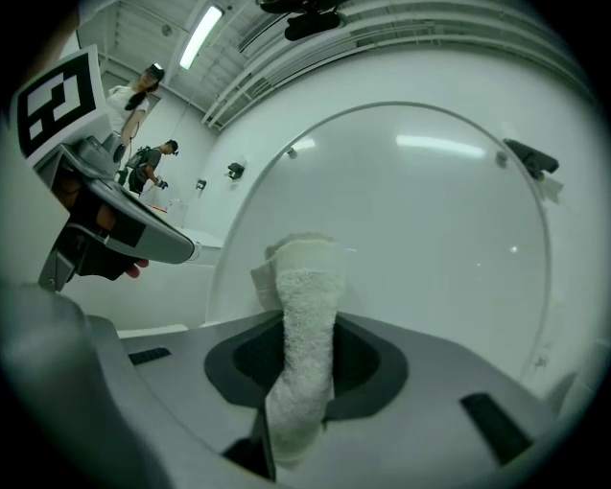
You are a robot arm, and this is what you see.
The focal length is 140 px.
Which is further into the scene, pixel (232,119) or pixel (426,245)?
Pixel (232,119).

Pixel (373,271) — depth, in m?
0.131 metres.

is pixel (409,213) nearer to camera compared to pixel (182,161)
Yes.

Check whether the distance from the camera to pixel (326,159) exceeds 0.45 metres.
No.

